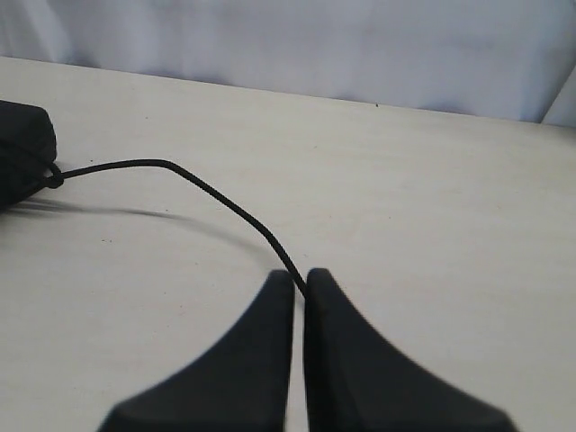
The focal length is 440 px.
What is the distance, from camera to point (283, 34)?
0.661 m

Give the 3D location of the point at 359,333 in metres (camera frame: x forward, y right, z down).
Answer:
(0.083, 0.013, 0.025)

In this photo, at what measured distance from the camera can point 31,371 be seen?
0.286 m

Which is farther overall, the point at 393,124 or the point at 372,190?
the point at 393,124

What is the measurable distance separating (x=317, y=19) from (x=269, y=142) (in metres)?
0.215

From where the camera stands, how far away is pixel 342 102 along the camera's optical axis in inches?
27.90

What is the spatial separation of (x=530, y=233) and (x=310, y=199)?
0.237 m

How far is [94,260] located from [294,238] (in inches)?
6.91

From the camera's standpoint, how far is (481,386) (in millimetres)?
317

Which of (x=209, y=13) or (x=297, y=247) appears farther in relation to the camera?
(x=209, y=13)

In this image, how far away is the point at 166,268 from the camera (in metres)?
0.371

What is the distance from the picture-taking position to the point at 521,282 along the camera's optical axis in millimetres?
413

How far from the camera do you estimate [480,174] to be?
1.869ft

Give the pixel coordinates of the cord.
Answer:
[219,195]

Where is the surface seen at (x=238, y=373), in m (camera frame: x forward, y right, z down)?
(0.067, -0.007, 0.026)

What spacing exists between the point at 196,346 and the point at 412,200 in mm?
296

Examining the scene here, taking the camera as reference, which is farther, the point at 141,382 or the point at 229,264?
the point at 229,264

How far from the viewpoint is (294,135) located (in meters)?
0.593
